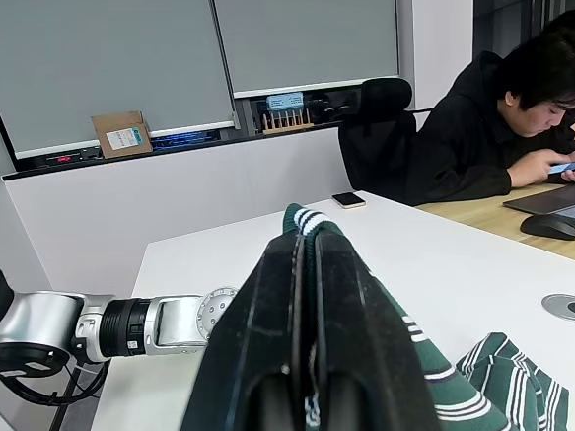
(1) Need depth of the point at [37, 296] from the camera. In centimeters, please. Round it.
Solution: 30 cm
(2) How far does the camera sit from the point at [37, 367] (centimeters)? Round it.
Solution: 28 cm
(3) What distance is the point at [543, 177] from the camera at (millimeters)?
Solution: 866 mm
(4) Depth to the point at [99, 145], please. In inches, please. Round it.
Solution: 66 in
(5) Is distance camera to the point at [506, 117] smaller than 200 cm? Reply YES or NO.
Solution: YES
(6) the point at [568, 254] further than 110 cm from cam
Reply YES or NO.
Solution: NO
